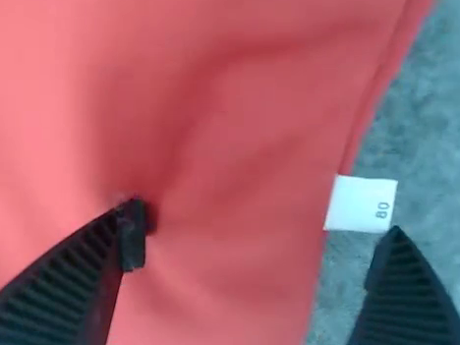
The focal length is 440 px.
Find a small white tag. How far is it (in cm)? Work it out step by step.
Location: (360, 203)
Edge pixels: (329, 202), (393, 207)
Size in pixels = √((393 - 329)² + (207 - 202)²) = 64 px
Actual size ≈ 2.0 cm
Distance from the camera = focal length × actual size / size in pixels = 440 × 2.0 / 64 = 13.8 cm
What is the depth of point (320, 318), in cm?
15.0
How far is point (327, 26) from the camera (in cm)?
11.4
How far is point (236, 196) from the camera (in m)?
0.129
